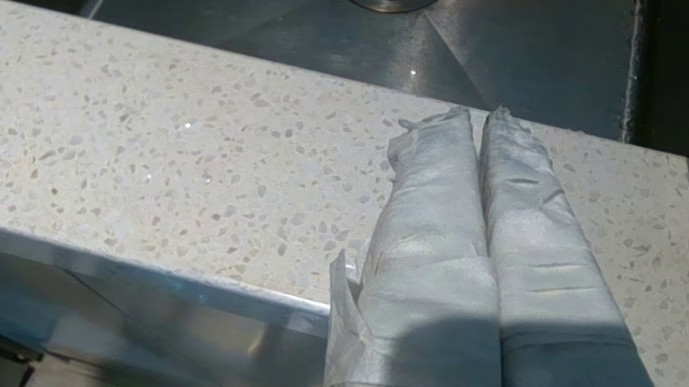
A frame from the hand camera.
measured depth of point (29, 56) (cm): 29.1
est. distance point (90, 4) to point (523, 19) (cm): 37.8
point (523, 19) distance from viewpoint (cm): 55.4
